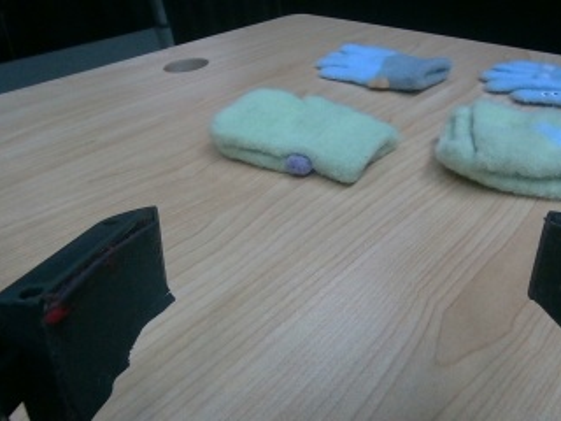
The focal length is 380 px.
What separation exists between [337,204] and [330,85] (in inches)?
7.08

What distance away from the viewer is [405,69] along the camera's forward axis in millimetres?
317

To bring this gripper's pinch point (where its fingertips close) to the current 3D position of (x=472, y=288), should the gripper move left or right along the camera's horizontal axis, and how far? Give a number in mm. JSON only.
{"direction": "right", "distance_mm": 62}

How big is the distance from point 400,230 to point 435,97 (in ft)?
0.564

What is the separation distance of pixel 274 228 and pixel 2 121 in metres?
0.299

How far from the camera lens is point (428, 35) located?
0.442m

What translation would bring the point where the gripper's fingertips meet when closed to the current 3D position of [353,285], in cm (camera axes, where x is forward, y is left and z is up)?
(5.1, -1.3, -2.5)

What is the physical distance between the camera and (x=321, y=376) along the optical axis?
0.435 feet

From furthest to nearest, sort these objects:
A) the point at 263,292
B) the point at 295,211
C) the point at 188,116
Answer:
the point at 188,116 → the point at 295,211 → the point at 263,292

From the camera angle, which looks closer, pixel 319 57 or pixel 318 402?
pixel 318 402

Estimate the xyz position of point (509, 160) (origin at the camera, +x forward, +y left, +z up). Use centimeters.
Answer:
(18.9, -11.9, 2.6)

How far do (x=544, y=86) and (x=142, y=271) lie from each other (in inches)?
12.76

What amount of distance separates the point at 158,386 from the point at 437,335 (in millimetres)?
103

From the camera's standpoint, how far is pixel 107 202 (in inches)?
9.21

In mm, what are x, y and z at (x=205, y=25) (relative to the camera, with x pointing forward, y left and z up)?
(1750, 333, 838)

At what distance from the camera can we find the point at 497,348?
0.431ft

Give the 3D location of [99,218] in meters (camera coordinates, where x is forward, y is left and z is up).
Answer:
(0.222, 0.101, -0.004)

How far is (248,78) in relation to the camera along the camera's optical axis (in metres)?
0.384

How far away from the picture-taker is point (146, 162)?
0.268m

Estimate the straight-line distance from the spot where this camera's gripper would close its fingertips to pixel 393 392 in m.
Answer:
0.058

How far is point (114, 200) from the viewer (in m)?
0.234

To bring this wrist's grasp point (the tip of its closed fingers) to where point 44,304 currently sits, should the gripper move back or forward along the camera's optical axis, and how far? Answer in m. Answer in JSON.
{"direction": "back", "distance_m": 0.054}

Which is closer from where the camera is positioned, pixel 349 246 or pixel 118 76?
pixel 349 246

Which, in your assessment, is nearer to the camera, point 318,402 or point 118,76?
point 318,402

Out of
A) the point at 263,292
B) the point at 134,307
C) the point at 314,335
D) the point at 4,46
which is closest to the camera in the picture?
the point at 134,307

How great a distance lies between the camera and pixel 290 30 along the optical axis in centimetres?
51.7

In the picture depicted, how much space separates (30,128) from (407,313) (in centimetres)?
33.8
